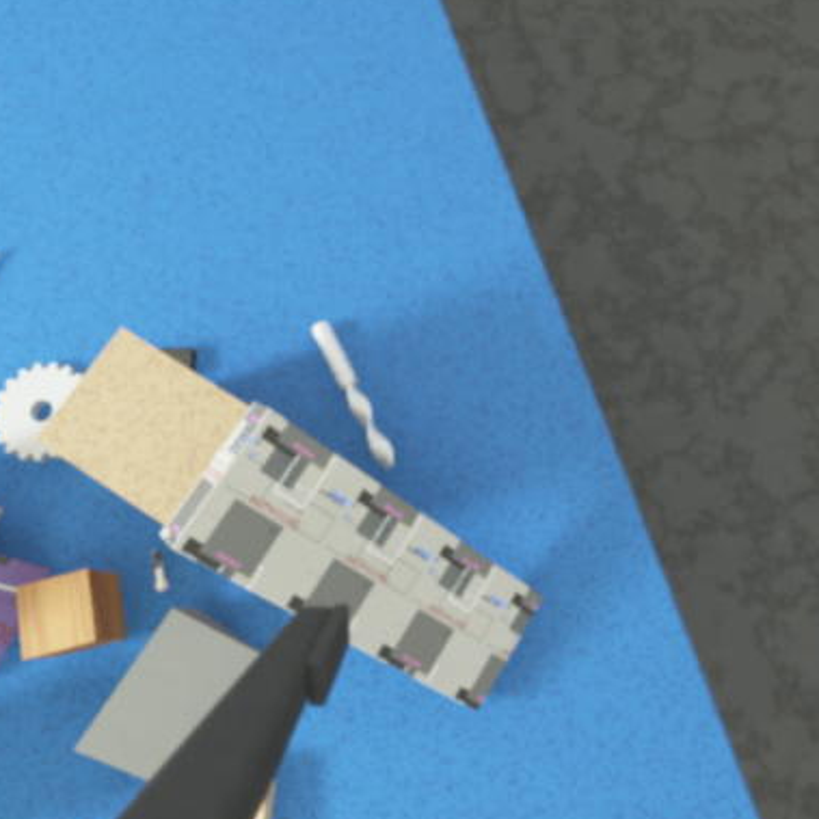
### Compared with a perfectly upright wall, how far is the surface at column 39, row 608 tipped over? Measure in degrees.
90

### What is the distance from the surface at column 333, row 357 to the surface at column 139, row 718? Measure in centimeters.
20.0

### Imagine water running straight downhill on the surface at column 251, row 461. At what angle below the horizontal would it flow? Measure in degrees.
40

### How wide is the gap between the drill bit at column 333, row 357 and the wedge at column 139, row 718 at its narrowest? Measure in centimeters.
11.1

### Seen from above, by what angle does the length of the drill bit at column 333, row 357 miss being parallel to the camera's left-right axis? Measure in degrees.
64

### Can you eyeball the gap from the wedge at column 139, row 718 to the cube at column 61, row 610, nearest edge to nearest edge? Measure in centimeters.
2.2

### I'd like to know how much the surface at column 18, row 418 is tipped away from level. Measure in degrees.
1

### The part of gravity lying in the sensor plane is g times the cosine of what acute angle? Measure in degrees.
74

